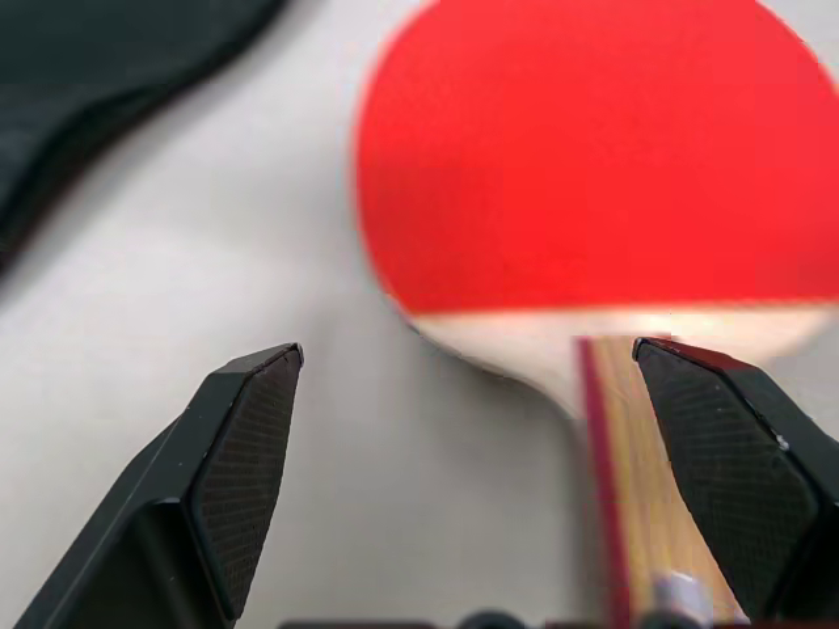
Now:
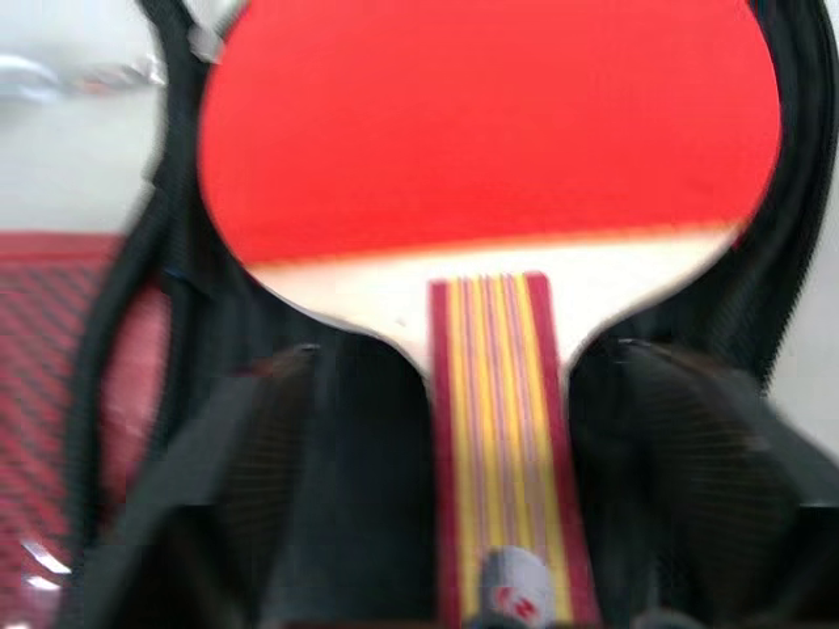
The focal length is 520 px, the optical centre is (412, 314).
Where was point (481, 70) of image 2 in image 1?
out of view
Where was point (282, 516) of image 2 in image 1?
on the gripper
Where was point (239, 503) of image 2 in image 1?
on the gripper
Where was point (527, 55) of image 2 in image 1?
out of view
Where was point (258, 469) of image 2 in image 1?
on the gripper
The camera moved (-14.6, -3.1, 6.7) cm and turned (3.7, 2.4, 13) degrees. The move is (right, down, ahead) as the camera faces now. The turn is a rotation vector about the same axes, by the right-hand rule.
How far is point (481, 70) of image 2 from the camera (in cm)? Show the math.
Same point in image 1: out of view, so can't triangulate
Depth ≈ 14.0 cm
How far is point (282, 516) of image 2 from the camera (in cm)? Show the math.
Same point in image 1: it moves with the camera, so can't triangulate
Depth ≈ 8.4 cm
